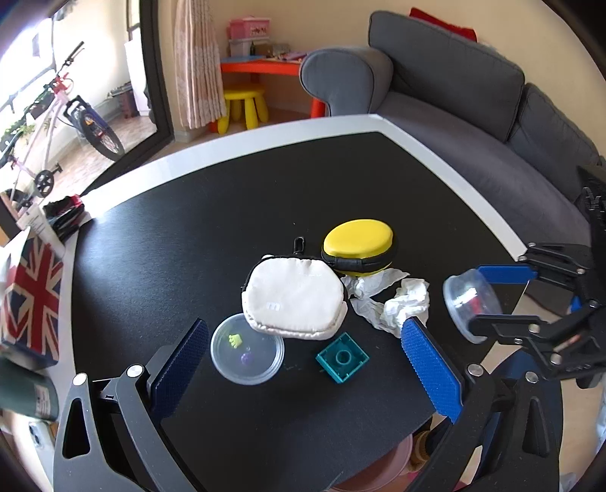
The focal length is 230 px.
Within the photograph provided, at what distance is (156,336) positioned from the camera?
0.188 meters

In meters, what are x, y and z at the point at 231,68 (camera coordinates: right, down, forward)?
(-0.383, -0.978, 0.865)

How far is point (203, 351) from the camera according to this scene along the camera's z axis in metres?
0.100

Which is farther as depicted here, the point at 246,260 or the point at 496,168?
the point at 496,168

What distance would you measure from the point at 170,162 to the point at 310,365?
15.64 inches

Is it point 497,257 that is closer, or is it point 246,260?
point 246,260

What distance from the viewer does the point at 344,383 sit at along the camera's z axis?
183 millimetres

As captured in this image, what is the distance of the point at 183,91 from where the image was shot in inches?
34.62

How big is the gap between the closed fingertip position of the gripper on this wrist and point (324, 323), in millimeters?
43

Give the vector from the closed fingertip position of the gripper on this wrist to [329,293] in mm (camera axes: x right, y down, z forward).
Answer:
(19, -5, 55)

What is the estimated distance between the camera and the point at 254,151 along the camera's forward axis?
1.212 feet

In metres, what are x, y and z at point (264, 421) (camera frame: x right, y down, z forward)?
(-0.035, 0.139, 0.158)

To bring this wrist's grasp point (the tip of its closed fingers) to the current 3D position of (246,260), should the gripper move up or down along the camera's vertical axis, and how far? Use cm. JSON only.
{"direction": "up", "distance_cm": 3.1}

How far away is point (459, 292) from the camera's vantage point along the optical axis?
139mm

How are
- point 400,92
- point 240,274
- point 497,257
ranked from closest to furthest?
point 240,274 < point 497,257 < point 400,92

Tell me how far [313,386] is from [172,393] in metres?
0.140

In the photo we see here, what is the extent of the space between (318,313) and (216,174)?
0.898 ft

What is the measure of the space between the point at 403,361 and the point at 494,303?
0.105 meters

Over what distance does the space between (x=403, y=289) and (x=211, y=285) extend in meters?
0.192

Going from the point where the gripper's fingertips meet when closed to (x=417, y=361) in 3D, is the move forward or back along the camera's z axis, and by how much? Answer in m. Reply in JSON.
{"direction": "back", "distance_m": 0.041}

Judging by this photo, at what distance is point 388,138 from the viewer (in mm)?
446

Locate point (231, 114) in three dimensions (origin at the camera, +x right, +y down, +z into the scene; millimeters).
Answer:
(-469, -897, 1217)

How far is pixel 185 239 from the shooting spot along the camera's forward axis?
255mm

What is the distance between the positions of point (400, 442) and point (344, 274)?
0.593ft

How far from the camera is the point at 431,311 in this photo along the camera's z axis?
0.227m

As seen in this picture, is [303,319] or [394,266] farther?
[394,266]

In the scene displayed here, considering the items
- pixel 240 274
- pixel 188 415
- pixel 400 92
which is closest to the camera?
pixel 188 415
